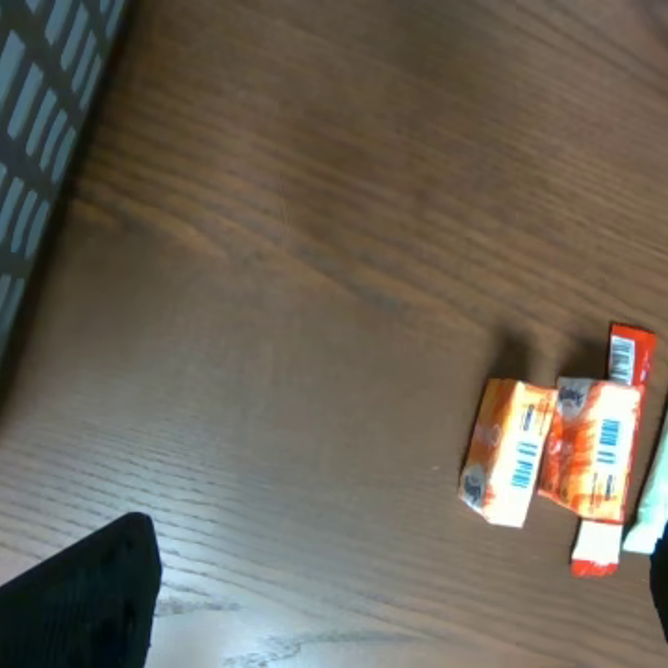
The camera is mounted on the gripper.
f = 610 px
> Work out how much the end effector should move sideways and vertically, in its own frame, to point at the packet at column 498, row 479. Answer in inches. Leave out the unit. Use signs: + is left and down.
[-2.0, 5.2]
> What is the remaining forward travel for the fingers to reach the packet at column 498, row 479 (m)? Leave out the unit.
0.177
